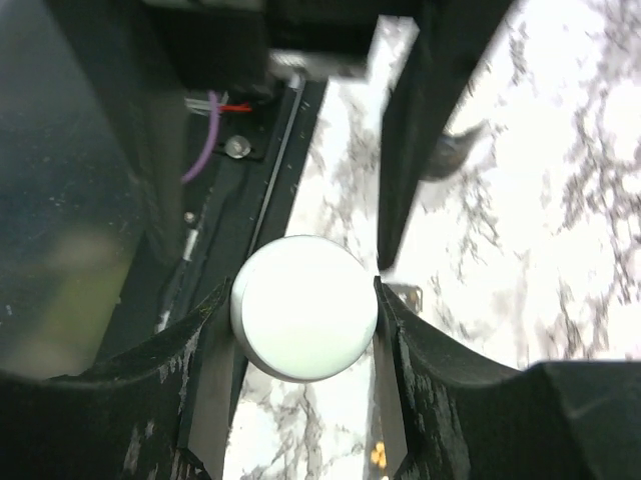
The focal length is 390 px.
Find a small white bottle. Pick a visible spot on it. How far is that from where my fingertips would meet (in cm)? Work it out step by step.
Where the fingertips would meet: pixel (307, 294), depth ≈ 14.9 cm
Small white bottle: pixel (303, 297), depth ≈ 11.0 cm
Ahead = object depth − fingertip depth = 11.0 − 14.9 = -3.9 cm
Right of the fingertips ≈ 0.1 cm
Down from the fingertips ≈ -0.4 cm
Distance = √(ahead² + right² + down²) = √((-3.9)² + 0.1² + (-0.4)²) = 3.9 cm
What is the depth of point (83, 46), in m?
0.113
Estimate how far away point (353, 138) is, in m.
0.468
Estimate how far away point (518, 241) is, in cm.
41.5
